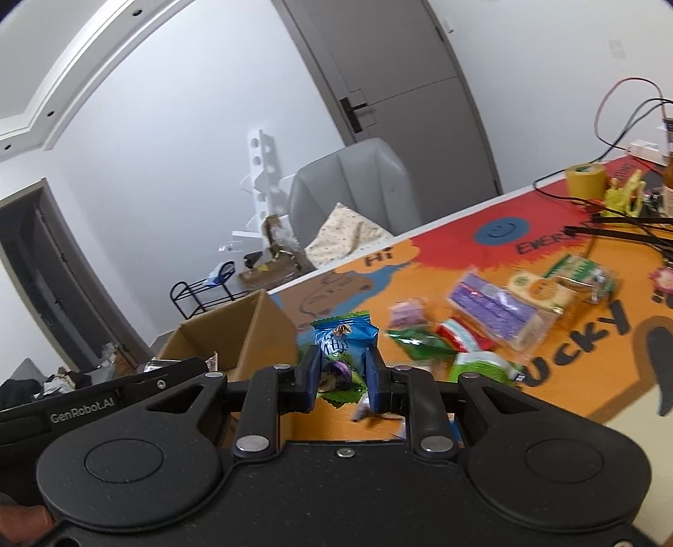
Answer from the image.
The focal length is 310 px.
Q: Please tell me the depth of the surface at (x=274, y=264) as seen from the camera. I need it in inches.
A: Roughly 73.8 inches.
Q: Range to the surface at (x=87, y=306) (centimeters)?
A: Roughly 223.8 centimeters.
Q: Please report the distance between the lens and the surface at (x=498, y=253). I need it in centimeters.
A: Roughly 41.0 centimeters.
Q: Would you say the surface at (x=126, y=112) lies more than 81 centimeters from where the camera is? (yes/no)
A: Yes.
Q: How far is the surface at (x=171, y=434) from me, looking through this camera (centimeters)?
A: Roughly 5.4 centimeters.
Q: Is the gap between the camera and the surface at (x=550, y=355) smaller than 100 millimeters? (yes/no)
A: No.
